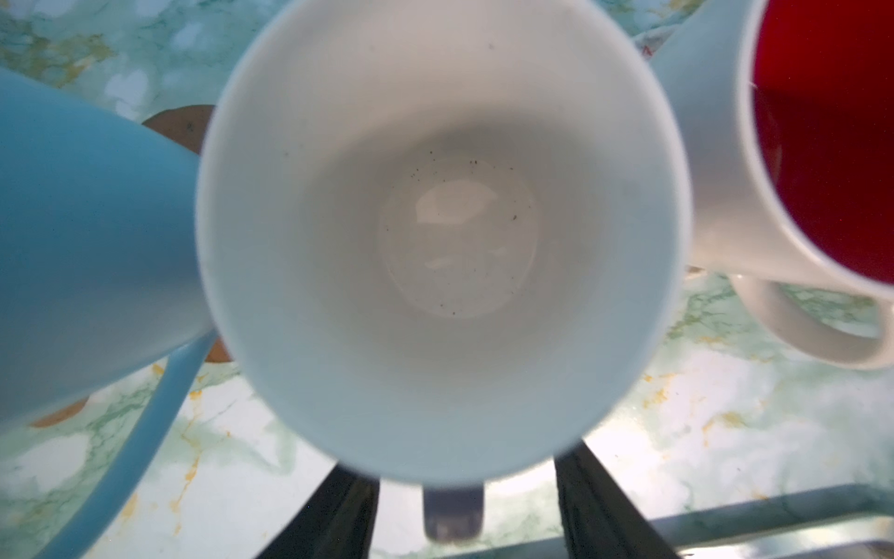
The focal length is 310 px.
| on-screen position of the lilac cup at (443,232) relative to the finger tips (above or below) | above |
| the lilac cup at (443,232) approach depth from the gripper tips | 63 mm |
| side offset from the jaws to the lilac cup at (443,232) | 8 mm to the left |
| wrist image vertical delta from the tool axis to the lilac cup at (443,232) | 38 mm up |
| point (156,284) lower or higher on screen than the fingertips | higher |
